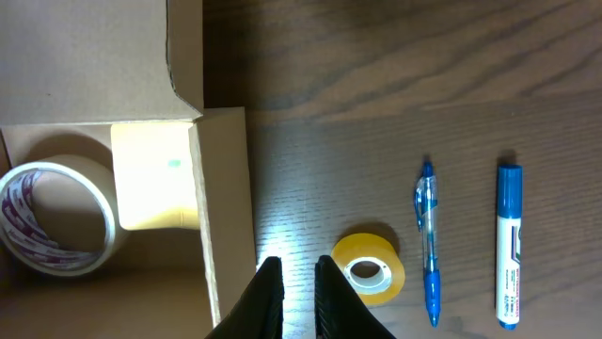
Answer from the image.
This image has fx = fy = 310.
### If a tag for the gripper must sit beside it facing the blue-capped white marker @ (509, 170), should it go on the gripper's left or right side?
Right

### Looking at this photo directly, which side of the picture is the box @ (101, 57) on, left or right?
Left

